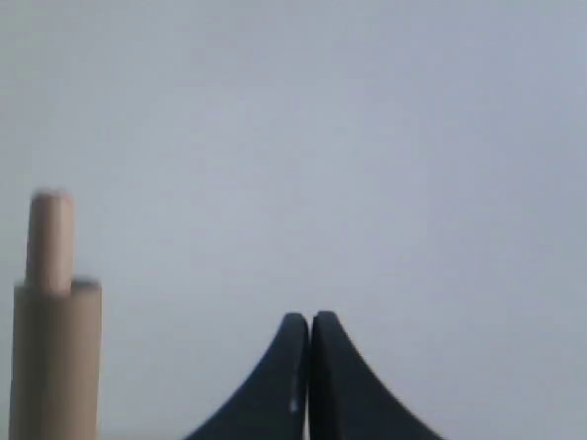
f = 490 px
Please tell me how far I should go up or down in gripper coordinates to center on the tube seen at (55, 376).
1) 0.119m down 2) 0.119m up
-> 1)
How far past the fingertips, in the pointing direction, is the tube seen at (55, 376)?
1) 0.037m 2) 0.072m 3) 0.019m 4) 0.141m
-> 4)
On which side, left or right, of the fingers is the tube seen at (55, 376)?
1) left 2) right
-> 1)
